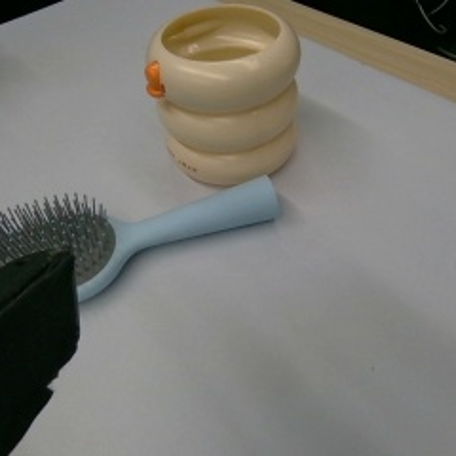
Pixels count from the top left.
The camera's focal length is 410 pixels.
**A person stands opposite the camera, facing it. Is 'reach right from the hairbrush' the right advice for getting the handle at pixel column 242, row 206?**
No

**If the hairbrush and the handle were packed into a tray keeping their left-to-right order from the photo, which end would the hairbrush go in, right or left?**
Left

